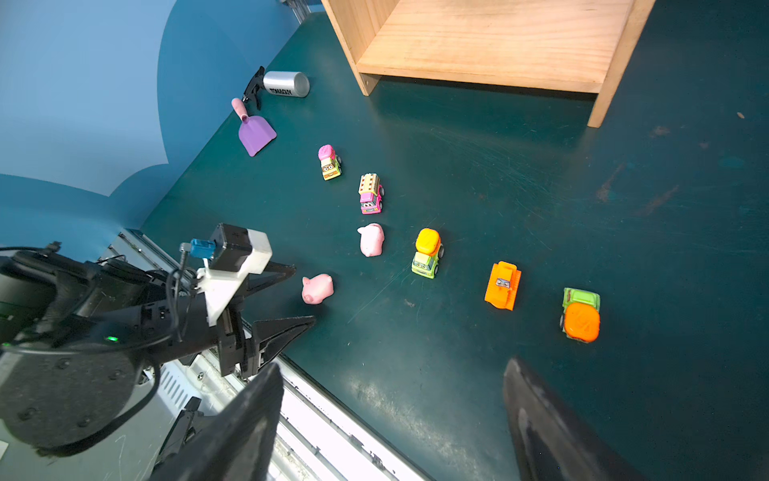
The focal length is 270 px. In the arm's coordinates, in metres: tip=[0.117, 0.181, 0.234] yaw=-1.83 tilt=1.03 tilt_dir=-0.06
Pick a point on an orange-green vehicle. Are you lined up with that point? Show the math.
Orange-green vehicle: at (428, 254)
Where the gripper would land if lowered vertically: (454, 382)
Offset right in the image ≈ -0.010 m
Offset up in the image ≈ 0.124 m
Image right, in the arm's axes = (cos(yaw), sin(yaw)) = (cos(-1.83), sin(-1.83)) = (-0.256, -0.967)
Image up, in the arm's axes = (-sin(yaw), cos(yaw)) = (0.967, -0.256)
Move = offset right × image right + offset up × image up = -0.010 × (-0.256, -0.967) + 0.124 × (0.967, -0.256) = (0.122, -0.022) m
Target = tip + move = (0.117, 0.181) + (0.122, -0.022) = (0.239, 0.159) m
Distance to move = √(0.122² + (-0.022)²) = 0.124 m
Lined up (within 0.02 m)? 0.124 ≥ 0.02, so no
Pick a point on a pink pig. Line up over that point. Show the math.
Pink pig: at (319, 286)
Where the gripper would land if lowered vertically: (454, 382)
Offset right in the image ≈ -0.160 m
Offset up in the image ≈ 0.107 m
Image right, in the arm's axes = (cos(yaw), sin(yaw)) = (cos(-1.83), sin(-1.83)) = (-0.256, -0.967)
Image up, in the arm's axes = (-sin(yaw), cos(yaw)) = (0.967, -0.256)
Move = offset right × image right + offset up × image up = -0.160 × (-0.256, -0.967) + 0.107 × (0.967, -0.256) = (0.144, 0.127) m
Target = tip + move = (0.117, 0.181) + (0.144, 0.127) = (0.261, 0.308) m
Distance to move = √(0.144² + 0.127²) = 0.192 m
Lined up before the move (within 0.02 m)? 0.192 ≥ 0.02, so no
